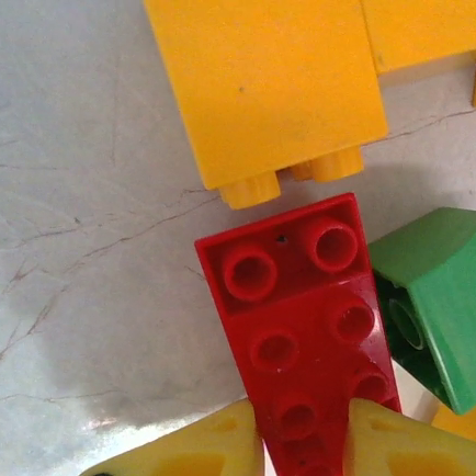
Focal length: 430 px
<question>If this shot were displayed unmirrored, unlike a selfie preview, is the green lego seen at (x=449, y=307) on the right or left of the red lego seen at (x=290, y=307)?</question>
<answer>right</answer>
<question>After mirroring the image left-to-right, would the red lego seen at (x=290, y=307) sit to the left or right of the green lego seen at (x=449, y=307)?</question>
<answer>right</answer>
